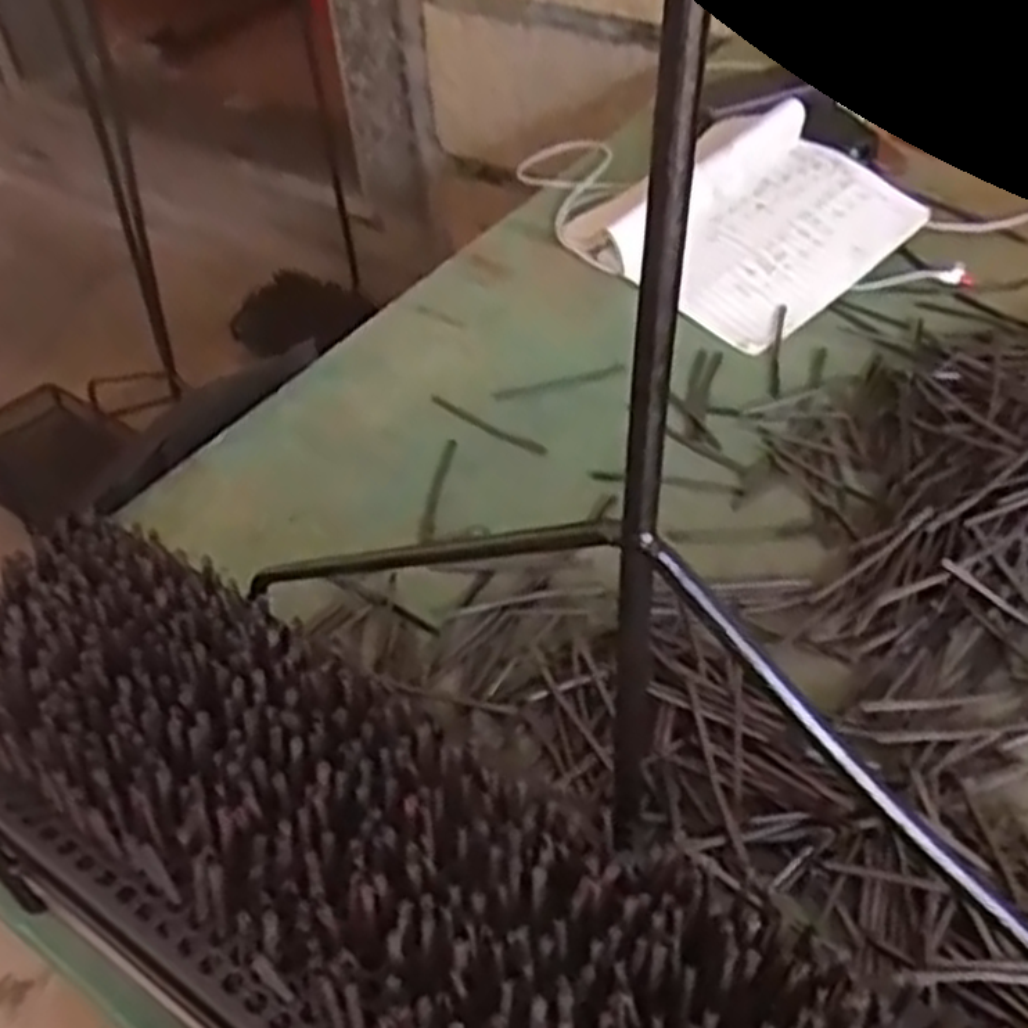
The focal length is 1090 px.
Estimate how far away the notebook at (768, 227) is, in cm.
84.7
